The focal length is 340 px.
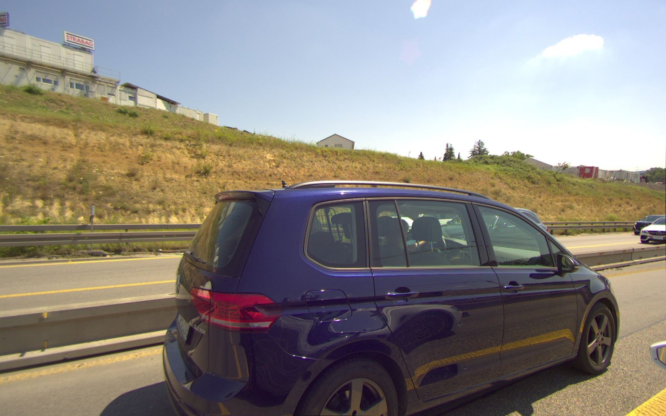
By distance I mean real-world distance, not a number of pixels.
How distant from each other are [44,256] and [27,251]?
3.25 ft

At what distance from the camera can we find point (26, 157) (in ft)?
49.2

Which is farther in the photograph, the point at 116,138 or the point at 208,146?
the point at 208,146

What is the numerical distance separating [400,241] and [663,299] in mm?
6513

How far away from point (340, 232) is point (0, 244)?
38.3 ft

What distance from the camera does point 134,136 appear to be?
1946cm

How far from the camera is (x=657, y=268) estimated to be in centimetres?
907

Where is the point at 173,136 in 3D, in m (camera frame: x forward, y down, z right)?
(20.92, -4.37, -9.93)

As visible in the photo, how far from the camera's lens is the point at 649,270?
8.79 m

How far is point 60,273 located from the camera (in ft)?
22.9

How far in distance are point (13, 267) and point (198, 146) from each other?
13.7 m

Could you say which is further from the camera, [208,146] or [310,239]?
[208,146]

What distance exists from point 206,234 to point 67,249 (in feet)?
35.7

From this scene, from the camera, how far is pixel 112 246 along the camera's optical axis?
415 inches

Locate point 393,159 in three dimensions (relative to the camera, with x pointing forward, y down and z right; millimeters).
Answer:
(31284, -4492, 5290)

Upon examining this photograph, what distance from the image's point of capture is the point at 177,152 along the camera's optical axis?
19.7m

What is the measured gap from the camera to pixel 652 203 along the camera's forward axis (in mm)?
46923

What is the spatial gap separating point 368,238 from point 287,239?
0.85 metres

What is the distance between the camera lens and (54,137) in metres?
16.9

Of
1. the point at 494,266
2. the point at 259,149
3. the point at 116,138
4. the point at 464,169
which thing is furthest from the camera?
the point at 464,169

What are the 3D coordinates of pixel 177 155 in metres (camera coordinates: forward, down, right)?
(19.42, -3.01, -8.99)

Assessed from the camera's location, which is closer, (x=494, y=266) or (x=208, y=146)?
(x=494, y=266)

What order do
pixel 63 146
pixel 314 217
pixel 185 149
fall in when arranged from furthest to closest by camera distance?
pixel 185 149, pixel 63 146, pixel 314 217
